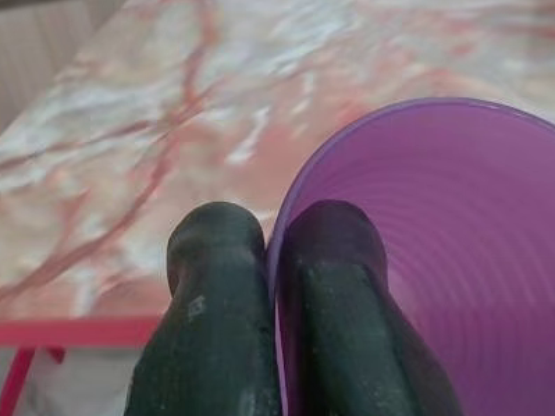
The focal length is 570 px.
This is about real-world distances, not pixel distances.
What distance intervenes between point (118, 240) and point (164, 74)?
232 millimetres

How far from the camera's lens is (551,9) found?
18.94 inches

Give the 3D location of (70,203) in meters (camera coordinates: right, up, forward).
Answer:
(-0.123, 0.003, 0.321)

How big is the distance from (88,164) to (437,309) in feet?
0.900

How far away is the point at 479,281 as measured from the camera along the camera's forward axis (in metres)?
0.136

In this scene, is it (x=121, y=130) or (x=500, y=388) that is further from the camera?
(x=121, y=130)

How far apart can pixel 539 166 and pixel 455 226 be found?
0.023 metres

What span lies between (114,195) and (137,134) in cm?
7.8

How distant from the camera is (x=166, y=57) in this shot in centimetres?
51.4

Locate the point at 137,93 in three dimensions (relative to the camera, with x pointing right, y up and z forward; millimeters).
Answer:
(-116, 93, 448)

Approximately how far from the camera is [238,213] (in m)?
0.094

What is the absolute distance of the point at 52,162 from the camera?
0.368 metres

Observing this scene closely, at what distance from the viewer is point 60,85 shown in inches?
19.32

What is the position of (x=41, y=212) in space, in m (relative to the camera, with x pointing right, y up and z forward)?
(-0.140, -0.002, 0.318)

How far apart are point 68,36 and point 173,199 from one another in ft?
2.486

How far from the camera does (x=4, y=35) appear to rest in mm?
941

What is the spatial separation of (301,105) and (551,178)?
0.282 m

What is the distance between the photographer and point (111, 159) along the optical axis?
1.181 ft

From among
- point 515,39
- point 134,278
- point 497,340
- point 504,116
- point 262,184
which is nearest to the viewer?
point 504,116

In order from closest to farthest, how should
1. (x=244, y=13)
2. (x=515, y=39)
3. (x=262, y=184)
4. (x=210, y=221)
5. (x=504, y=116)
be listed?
1. (x=210, y=221)
2. (x=504, y=116)
3. (x=262, y=184)
4. (x=515, y=39)
5. (x=244, y=13)

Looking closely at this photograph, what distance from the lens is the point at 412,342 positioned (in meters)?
0.067

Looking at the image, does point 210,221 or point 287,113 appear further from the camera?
point 287,113

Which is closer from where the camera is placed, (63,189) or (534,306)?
(534,306)
